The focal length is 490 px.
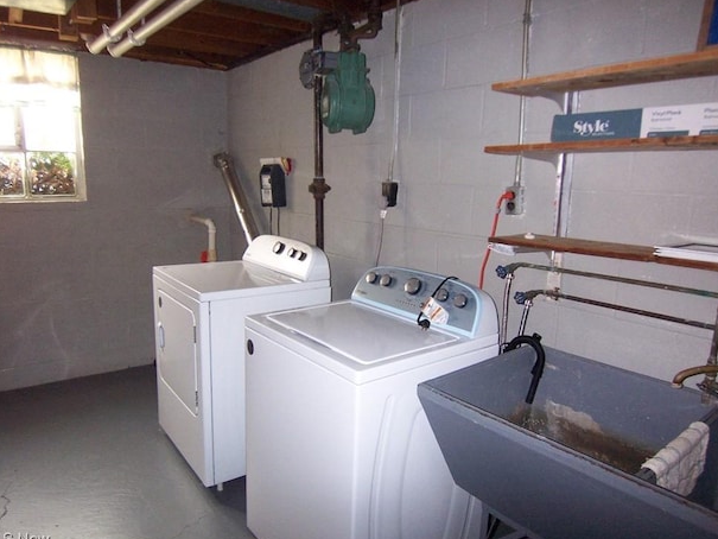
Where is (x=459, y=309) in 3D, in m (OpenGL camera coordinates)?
(0.35, -0.14, -1.67)

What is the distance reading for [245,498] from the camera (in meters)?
2.23

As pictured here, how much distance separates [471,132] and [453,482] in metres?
1.35

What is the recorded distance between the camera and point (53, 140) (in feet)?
10.6

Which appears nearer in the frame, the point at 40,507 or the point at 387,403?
the point at 387,403

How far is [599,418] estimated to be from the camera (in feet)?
5.04

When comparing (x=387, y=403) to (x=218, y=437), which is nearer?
(x=387, y=403)

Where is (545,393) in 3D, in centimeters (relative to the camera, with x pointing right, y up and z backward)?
(63, -42, -166)

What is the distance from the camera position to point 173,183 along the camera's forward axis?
3649 millimetres

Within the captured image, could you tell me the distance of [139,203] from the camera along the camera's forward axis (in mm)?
3525

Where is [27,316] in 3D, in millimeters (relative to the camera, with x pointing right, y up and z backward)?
(-2200, -311, -3216)

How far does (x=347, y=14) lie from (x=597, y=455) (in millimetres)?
2167

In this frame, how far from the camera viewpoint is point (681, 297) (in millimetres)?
1469

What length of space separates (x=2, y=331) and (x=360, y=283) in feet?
8.48

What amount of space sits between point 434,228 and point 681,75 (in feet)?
3.50

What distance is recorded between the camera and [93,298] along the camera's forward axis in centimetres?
343

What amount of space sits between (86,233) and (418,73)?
8.28 feet

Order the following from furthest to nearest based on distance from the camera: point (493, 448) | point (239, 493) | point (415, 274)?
point (239, 493) → point (415, 274) → point (493, 448)

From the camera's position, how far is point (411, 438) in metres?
1.51

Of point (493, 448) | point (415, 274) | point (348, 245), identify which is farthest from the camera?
point (348, 245)

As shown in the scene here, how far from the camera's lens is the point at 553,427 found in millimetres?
1615

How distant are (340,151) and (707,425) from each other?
81.4 inches

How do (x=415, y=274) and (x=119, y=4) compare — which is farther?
(x=119, y=4)
